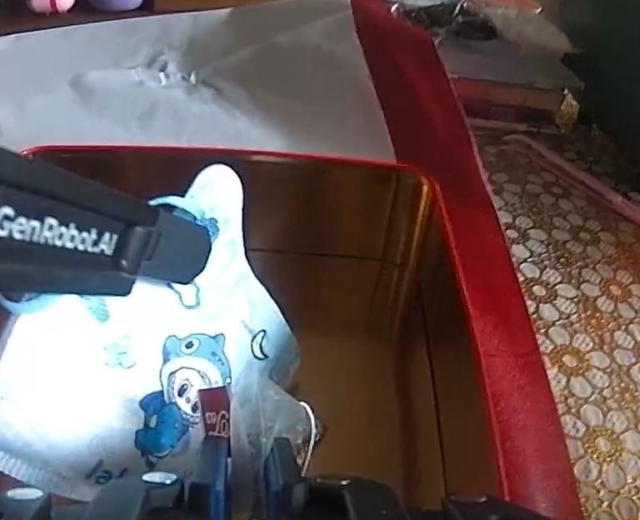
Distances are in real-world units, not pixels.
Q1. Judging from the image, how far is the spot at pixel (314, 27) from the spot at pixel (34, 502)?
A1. That's roughly 14.9 inches.

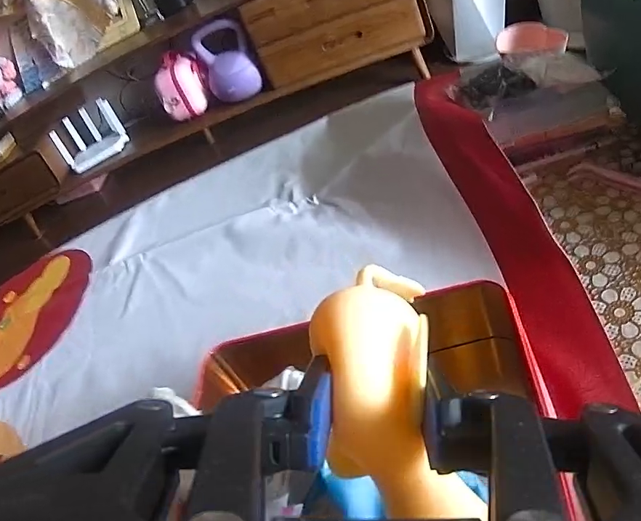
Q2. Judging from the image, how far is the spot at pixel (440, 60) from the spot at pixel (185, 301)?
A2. That's roughly 56.2 inches.

